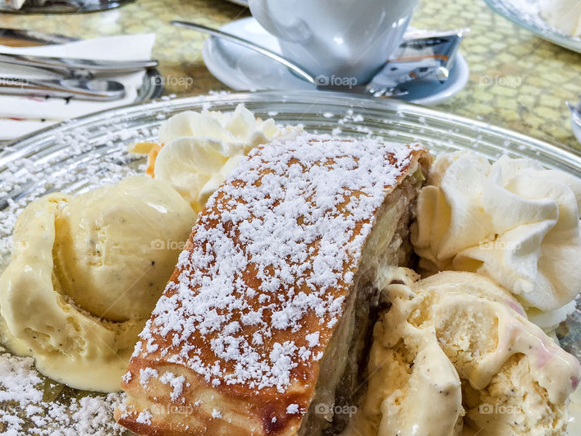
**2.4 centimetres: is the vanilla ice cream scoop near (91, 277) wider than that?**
yes

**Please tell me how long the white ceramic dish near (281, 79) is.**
roughly 12.7 centimetres

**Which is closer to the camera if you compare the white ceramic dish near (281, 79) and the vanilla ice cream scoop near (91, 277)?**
the vanilla ice cream scoop

